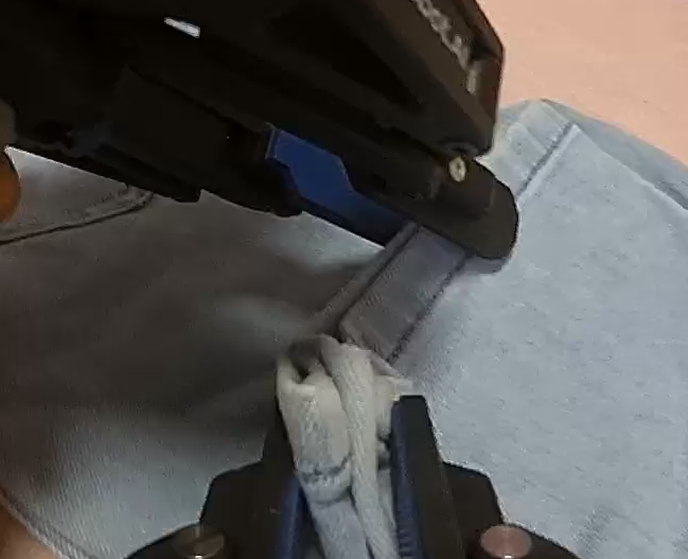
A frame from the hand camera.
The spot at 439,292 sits 0.16m from the camera.
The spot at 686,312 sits 0.17m from the camera.
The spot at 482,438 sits 0.14m from the camera.
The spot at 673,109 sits 0.35m from the camera.
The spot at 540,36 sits 0.39m from the camera.
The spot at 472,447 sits 0.14m from the camera.
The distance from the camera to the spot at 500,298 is 0.16m.
